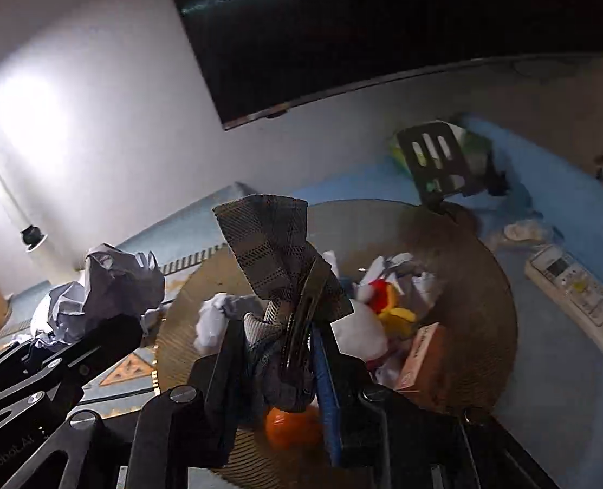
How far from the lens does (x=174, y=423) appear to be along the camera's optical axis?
0.063 meters

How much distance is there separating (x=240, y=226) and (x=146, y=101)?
1.325 ft

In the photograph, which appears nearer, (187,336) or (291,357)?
(291,357)

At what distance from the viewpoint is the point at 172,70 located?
15.50 inches

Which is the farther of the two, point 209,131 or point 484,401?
point 209,131

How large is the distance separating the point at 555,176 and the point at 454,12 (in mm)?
235

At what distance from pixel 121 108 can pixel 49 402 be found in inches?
17.46

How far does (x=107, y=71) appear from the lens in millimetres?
368

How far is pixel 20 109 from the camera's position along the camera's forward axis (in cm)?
34.9

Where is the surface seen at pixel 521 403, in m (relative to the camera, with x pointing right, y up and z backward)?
(0.173, -0.122, -0.196)

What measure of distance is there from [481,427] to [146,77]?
0.501 metres

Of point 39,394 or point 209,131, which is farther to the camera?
point 209,131

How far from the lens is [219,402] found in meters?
0.076

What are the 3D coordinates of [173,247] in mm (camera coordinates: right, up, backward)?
(-200, -5, -498)

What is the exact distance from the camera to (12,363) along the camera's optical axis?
12.2 centimetres

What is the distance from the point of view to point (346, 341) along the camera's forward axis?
22.0 cm

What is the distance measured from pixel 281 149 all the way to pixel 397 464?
0.480m

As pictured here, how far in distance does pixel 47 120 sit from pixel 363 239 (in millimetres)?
484

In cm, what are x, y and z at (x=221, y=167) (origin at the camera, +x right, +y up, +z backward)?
(-12.1, 11.8, -49.0)

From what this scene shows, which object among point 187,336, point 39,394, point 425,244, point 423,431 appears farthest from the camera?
point 425,244

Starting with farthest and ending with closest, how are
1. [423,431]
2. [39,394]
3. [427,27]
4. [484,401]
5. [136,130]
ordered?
[136,130]
[427,27]
[484,401]
[39,394]
[423,431]

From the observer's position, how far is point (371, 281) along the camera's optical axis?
27.1 cm

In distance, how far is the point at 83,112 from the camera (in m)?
0.388
